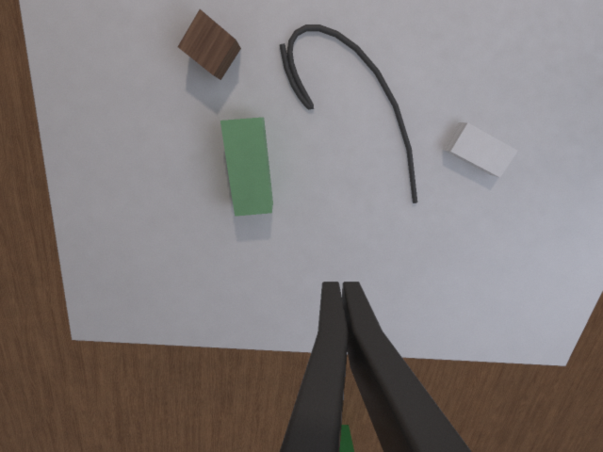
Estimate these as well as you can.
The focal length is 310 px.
Prompt: State whether the block at (x=248, y=166) appears left or right of the gripper.
Response: left

Prompt: I need to know whether the cube at (x=209, y=45) is less than 130 mm from the hand's fingertips. Write 1 for yes and 0 for no.
Response: 0

Prompt: What distance along the pointing axis separates the jaws from the block at (x=248, y=166) (mm)? Digits only.
Response: 242

